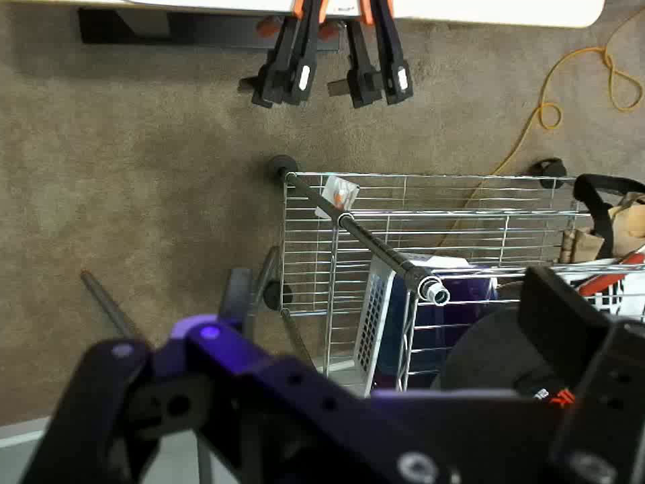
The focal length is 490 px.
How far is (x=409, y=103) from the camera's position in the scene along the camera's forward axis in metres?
1.58

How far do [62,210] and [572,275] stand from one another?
4.197 ft

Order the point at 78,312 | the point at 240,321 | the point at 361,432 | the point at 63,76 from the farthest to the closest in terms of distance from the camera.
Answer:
1. the point at 78,312
2. the point at 63,76
3. the point at 240,321
4. the point at 361,432

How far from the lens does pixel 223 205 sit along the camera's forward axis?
148.3 centimetres

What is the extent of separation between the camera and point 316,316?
1621mm

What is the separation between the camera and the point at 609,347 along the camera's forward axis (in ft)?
0.37

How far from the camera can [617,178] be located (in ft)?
3.76

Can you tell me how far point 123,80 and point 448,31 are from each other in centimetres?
98.1

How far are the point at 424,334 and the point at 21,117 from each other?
1.20 meters

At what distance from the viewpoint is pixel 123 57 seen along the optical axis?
4.232 feet

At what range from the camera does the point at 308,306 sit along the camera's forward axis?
1648 mm

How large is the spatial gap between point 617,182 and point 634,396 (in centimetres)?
121.0

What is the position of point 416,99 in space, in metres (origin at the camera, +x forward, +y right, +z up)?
(1.582, 0.298, 0.454)

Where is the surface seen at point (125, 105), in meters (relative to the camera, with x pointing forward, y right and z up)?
(1.326, -0.541, 0.373)

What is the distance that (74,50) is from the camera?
1.25 m

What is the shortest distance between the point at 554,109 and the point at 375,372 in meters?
1.34

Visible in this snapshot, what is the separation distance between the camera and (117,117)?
4.359ft

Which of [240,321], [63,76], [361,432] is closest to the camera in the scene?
[361,432]

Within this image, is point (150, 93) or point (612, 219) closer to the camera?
point (612, 219)

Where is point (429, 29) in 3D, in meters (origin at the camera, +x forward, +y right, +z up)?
(1.529, 0.326, 0.650)

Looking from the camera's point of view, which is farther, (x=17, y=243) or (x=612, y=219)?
(x=17, y=243)

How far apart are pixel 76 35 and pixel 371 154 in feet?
2.94

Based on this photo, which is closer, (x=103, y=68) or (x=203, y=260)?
(x=103, y=68)
